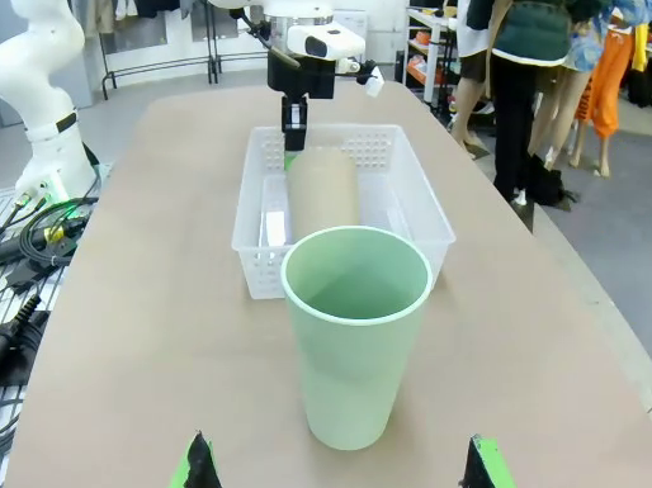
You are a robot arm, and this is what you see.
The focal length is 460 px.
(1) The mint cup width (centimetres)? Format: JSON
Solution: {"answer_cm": 7.2}
